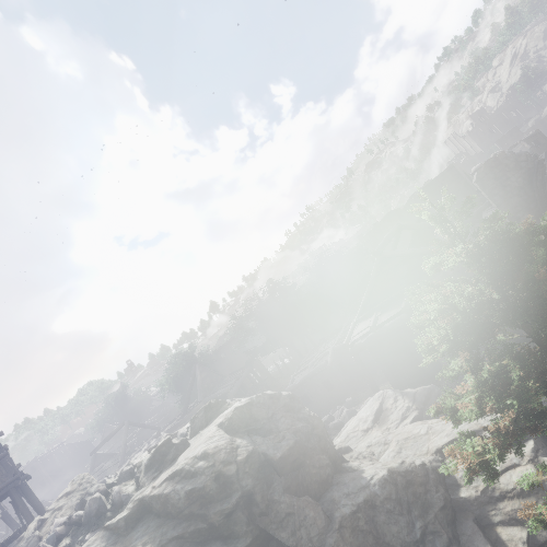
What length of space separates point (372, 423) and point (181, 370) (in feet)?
129

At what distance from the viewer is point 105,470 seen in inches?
1393

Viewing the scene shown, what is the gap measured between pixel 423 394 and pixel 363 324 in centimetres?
546

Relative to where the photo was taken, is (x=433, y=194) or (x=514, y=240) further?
(x=433, y=194)

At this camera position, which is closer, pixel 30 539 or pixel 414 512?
pixel 414 512

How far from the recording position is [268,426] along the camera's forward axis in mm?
11352

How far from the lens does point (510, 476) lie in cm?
912

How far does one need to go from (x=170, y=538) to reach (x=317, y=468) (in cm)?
436

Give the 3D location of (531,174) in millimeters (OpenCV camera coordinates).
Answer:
(14040, -5381, 17777)

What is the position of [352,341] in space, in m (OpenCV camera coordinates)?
(4.81, 4.02, 20.94)

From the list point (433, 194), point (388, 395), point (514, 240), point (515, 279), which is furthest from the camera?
point (433, 194)

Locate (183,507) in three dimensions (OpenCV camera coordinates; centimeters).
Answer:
(-211, 555, 900)

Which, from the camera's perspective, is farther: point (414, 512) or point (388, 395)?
point (388, 395)

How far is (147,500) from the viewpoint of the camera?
9583 millimetres

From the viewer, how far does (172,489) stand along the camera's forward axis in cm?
918

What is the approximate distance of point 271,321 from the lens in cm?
4640

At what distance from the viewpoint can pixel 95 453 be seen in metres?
39.3

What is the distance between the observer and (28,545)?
1272cm

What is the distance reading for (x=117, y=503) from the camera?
1055cm

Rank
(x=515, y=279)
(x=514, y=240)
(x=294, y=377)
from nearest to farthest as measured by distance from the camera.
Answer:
(x=515, y=279) < (x=514, y=240) < (x=294, y=377)

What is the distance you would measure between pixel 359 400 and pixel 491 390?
21.3 meters

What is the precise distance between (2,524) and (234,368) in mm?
39970

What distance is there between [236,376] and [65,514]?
81.7 ft
